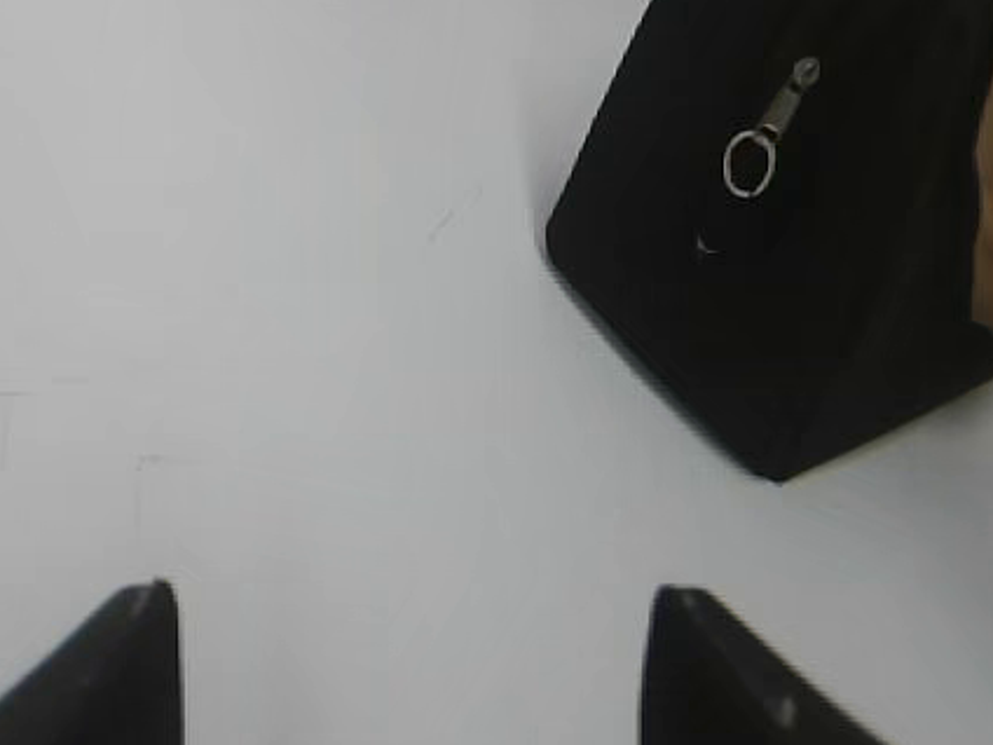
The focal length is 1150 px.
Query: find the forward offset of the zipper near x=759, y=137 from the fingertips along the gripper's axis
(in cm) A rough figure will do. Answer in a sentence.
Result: In the pointing direction, the distance still to close between the jaws and the zipper near x=759, y=137 is 27 centimeters.
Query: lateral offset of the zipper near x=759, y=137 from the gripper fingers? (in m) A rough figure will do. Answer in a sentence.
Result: The lateral move that lines the hand up with the zipper near x=759, y=137 is 0.11 meters to the right.
